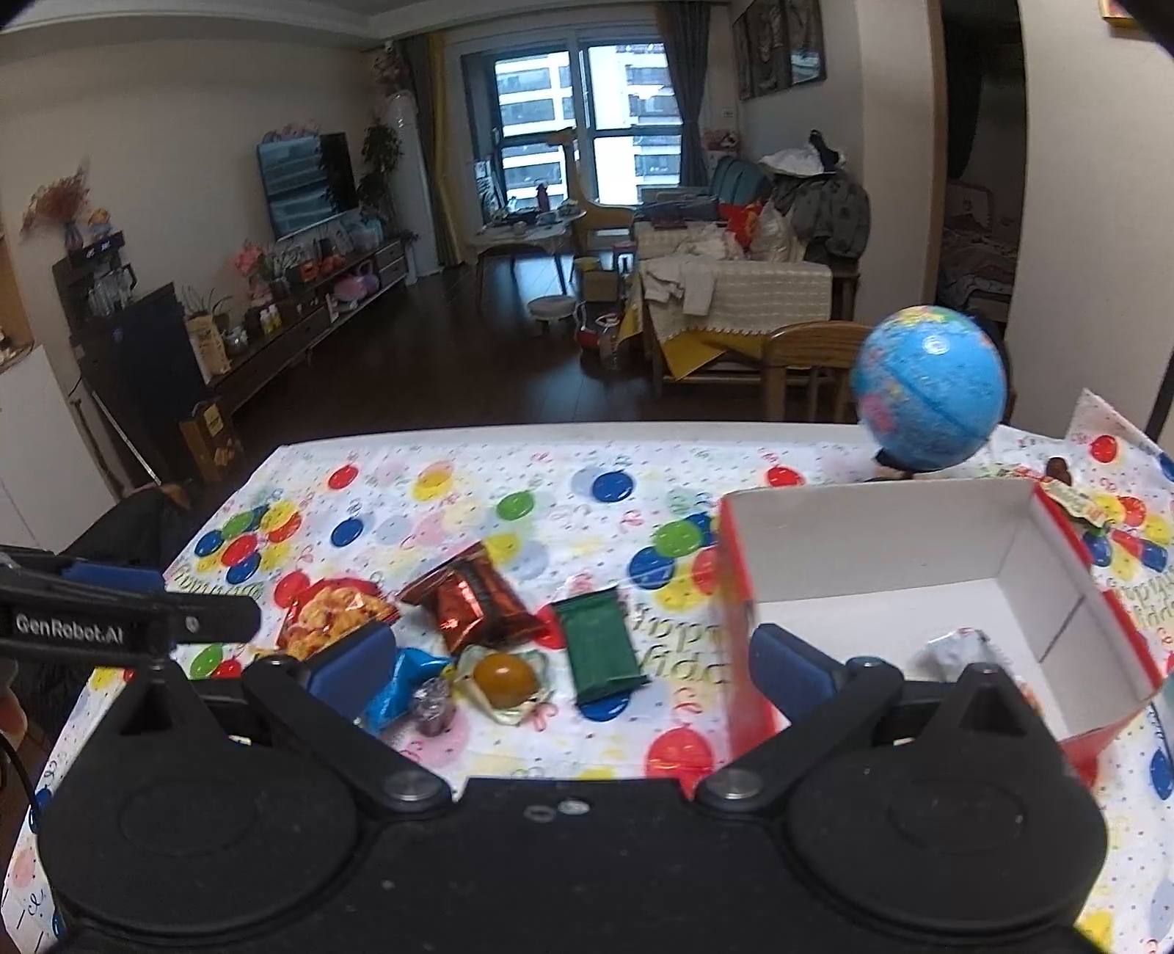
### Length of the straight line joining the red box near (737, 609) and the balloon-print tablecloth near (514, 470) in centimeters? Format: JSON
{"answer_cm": 34.4}

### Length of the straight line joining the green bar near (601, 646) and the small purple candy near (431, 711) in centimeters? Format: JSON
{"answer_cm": 13.0}

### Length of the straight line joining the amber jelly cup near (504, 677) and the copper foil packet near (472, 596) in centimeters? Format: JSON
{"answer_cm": 7.0}

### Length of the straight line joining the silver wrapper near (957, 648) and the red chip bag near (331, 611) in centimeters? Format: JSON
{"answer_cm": 45.4}

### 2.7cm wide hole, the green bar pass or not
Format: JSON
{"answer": false}

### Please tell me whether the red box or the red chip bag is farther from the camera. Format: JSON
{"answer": "red chip bag"}

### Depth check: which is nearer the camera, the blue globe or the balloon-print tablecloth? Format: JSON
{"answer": "blue globe"}

